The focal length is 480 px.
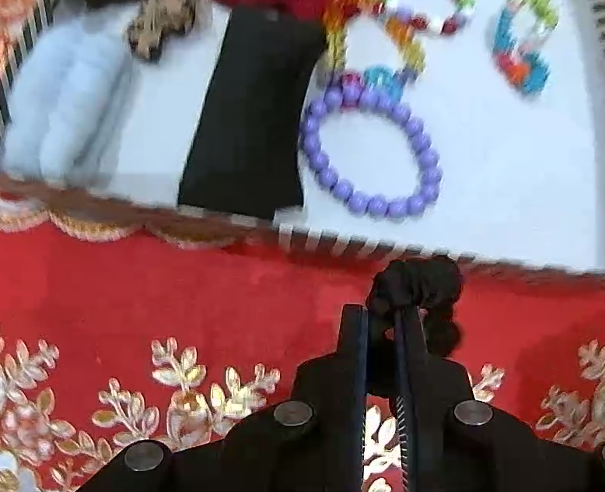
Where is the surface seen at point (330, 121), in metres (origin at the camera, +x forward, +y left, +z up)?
(0.233, -0.013, 0.061)

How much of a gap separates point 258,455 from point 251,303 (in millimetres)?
138

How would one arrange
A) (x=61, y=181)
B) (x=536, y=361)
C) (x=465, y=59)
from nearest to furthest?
(x=61, y=181), (x=536, y=361), (x=465, y=59)

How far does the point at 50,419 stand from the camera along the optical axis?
0.191 meters

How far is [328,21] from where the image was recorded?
0.220 metres

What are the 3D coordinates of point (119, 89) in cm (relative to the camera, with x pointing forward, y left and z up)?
(21.8, 9.3, 7.5)

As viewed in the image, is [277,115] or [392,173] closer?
[277,115]

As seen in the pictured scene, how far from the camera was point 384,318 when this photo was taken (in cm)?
12.5

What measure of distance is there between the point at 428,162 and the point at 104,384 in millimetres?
185

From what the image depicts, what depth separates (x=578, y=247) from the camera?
8.84 inches

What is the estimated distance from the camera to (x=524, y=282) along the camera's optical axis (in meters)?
0.220

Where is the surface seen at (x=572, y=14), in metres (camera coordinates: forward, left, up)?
(0.267, -0.185, 0.161)

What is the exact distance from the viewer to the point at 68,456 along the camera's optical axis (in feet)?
0.616

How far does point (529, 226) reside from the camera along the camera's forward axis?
0.226 m

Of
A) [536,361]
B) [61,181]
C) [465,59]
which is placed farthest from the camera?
[465,59]

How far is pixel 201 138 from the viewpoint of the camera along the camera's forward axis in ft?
0.658

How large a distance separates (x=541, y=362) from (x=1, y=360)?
264 millimetres

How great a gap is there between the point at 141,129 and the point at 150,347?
0.105 metres

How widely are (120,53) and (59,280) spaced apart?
4.35 inches

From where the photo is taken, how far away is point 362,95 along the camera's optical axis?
0.227 meters

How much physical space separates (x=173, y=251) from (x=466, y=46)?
0.198 metres

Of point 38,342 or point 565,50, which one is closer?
point 38,342

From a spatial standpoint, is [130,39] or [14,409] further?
[130,39]
